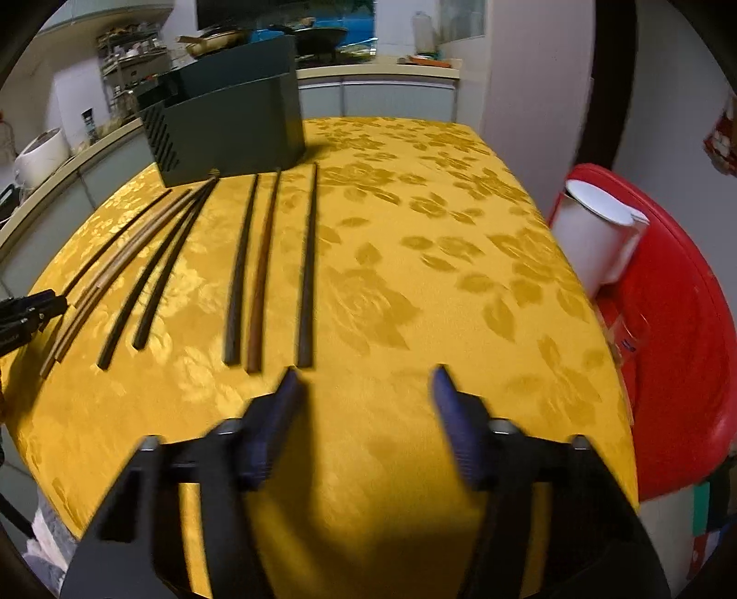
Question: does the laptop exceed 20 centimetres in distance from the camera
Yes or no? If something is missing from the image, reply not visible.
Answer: not visible

Question: i need the depth for the white jug
No need to be exact. If something is missing from the image, reply not visible.
Answer: roughly 33 centimetres

Question: Is pixel (190, 202) more distant from the camera than 40 centimetres? Yes or no?
Answer: no

Question: camera to the dark chopstick located at (307, 272) distance pls
No need to be exact. If something is missing from the image, reply not visible.
Answer: roughly 17 centimetres

Question: I need the depth offset of pixel (248, 151) relative to pixel (524, 267), please. No need to be exact.
Answer: roughly 9 centimetres

